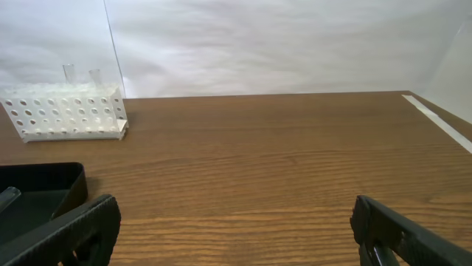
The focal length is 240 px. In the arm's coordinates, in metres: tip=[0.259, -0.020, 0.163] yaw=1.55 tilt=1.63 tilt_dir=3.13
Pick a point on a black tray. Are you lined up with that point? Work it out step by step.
Black tray: pixel (51, 185)
Spot straight below the gripper: below the picture
Error right in the picture ≈ -0.266 m
Error up in the picture ≈ 0.160 m
Picture right, in the arm's axes = (cos(yaw), sin(yaw)) = (cos(1.55), sin(1.55)) = (0.021, 1.000)
Picture up, in the arm's axes = (-sin(yaw), cos(yaw)) = (-1.000, 0.021)
Move = error right · picture right + error up · picture up = -0.266 · (0.021, 1.000) + 0.160 · (-1.000, 0.021) = (-0.166, -0.263) m
New position = tip + move = (0.259, -0.020) + (-0.166, -0.263) = (0.093, -0.283) m
Length of the move = √((-0.166)² + (-0.263)²) = 0.311 m
Lined up (within 0.02 m)? 0.311 ≥ 0.02, so no
